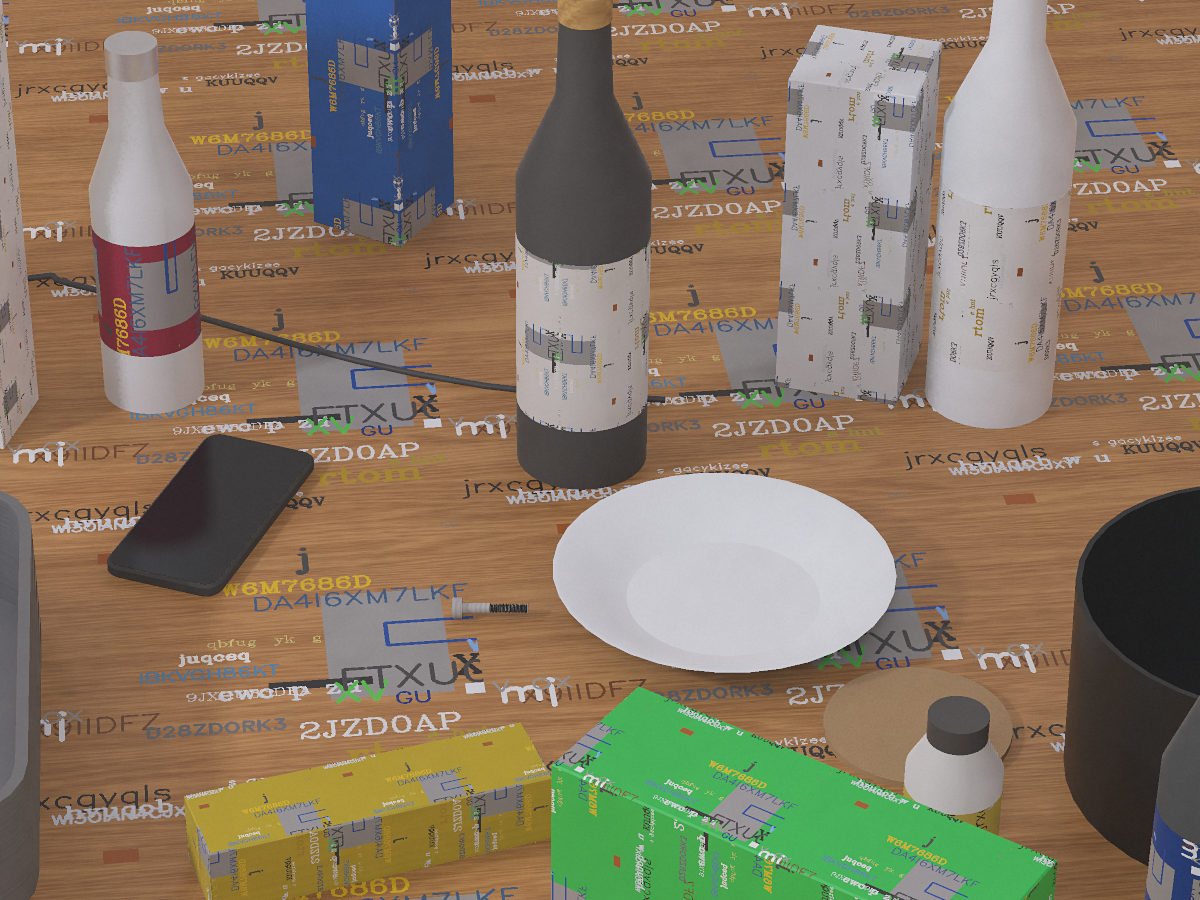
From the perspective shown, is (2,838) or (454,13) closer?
(2,838)

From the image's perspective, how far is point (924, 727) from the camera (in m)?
1.889

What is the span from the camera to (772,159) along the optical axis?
240.5 centimetres

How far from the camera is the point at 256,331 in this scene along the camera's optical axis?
7.253 feet

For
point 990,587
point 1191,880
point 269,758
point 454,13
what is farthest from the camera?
point 454,13

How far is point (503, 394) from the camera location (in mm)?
2161

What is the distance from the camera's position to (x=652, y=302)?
7.385 ft

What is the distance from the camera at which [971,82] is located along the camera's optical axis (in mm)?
2042

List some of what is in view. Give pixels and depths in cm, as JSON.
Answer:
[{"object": "bottle", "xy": [144, 242], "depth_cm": 207.5}, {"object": "phone", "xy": [211, 515], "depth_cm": 203.8}]

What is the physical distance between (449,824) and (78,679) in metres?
0.253

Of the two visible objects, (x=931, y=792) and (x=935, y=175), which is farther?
(x=935, y=175)

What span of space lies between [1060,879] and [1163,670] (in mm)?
183

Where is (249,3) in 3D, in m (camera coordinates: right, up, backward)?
(-0.252, 0.321, -2.590)

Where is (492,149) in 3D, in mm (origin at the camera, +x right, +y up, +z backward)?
(-72, 201, -2413)

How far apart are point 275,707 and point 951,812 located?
38.2cm

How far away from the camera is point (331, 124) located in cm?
228.1

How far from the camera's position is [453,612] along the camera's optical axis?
1.965 meters

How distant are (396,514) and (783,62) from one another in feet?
2.002
